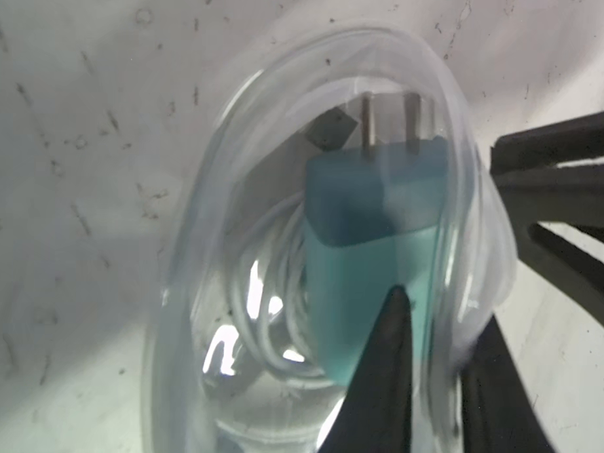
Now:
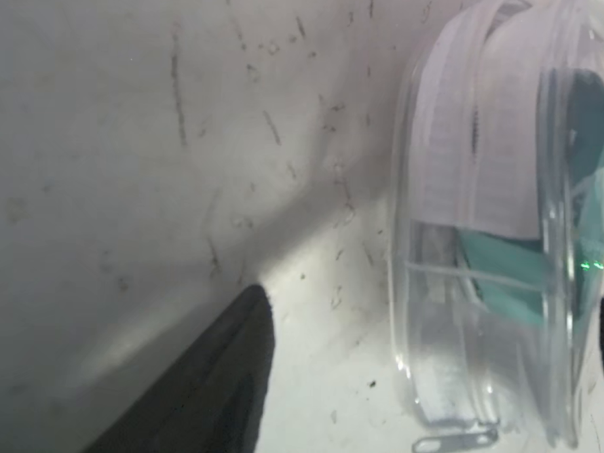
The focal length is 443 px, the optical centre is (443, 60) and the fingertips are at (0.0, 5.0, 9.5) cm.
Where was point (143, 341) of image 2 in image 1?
out of view
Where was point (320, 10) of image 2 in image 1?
[136, 103]
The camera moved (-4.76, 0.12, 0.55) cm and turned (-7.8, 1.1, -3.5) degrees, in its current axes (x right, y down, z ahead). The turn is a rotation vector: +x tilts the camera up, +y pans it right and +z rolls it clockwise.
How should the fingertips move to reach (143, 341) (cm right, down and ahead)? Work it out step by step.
Match in image 1: out of view, so can't triangulate
Depth: about 8.5 cm
Right of the camera: about -5.8 cm
Down from the camera: about 5.1 cm
From the fingertips = (right, down, depth) - fingertips = (-5.8, 5.1, 8.5) - (0.0, 5.0, 9.5) = (-5.8, 0.1, -1.0) cm
Would the fingertips close on that exact spot? no
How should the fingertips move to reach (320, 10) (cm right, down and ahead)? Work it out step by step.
Match in image 1: (136, 103)
Lens distortion: small
With the camera's turn undone = (136, 103) rotated by (7.8, -1.1, 3.5) degrees = (123, 23)
Disparity in x = 123 - 320 = -197 px
Pixels from centre = 123 - 443 = -320 px
Depth = (focal length * move right - pixels from centre * move ahead) / disparity = (443 * (-4.76) - (-320) * 0.55) / (-197) = (-2108.68 - (-176)) / (-197) = -1932.68 / (-197) = 9.8 cm
Right of the camera = (x - centre x) * depth / focal length = (320 - 443) * 9.8 / 443 = -2.7 cm
Down from the camera = (y - centre y) * depth / focal length = (10 - 60) * 9.8 / 443 = -1.1 cm
From the fingertips = (right, down, depth) - fingertips = (-2.7, -1.1, 9.8) - (0.0, 5.0, 9.5) = (-2.7, -6.1, 0.3) cm
Would the fingertips close on that exact spot? no
